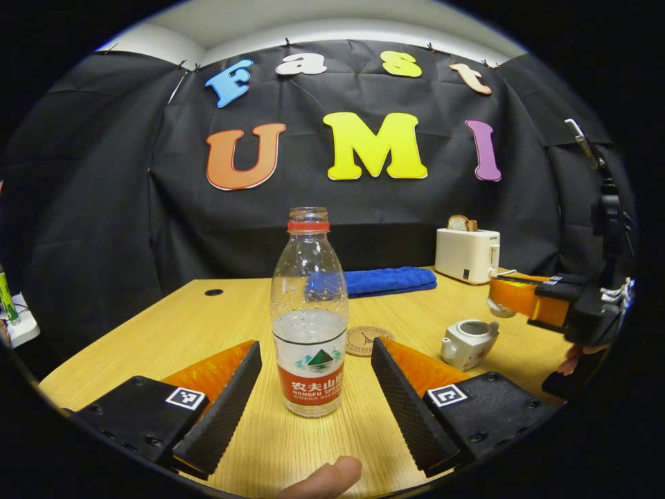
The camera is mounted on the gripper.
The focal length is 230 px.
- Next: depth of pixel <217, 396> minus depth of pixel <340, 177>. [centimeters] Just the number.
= -57.4
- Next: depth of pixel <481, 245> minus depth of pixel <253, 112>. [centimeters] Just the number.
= -14.6
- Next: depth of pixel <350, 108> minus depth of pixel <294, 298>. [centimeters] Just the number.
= 48.2
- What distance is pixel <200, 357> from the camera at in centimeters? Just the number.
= 23.3
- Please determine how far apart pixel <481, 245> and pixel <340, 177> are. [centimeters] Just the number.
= 46.0
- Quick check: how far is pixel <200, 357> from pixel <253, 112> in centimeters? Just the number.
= 84.4
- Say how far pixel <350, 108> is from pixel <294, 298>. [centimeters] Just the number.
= 76.1
